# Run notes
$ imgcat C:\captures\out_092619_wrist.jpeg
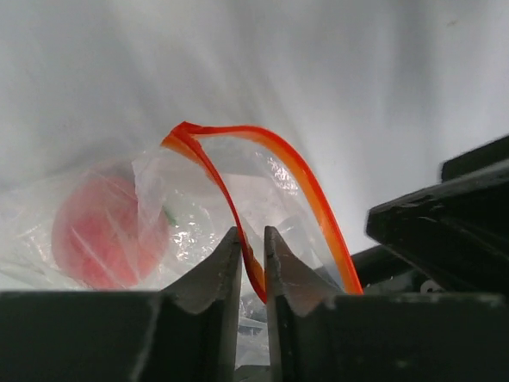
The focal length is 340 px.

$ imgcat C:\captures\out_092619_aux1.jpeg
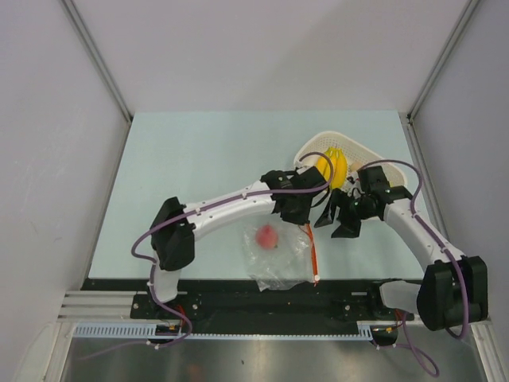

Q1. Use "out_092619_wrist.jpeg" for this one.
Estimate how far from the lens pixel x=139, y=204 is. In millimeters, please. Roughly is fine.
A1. 251 millimeters

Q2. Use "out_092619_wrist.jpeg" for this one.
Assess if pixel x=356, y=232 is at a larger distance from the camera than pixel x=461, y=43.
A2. Yes

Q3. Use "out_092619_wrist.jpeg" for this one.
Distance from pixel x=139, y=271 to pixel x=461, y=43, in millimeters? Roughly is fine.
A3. 295 millimeters

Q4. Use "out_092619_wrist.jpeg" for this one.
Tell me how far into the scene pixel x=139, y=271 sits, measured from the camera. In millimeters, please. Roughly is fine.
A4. 265 millimeters

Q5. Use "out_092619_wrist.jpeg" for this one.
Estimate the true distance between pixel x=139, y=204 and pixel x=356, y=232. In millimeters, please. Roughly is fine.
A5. 183 millimeters

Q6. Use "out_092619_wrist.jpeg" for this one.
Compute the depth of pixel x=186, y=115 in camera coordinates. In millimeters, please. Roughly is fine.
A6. 232 millimeters

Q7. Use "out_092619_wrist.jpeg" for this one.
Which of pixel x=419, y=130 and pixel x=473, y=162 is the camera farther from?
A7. Pixel x=419, y=130

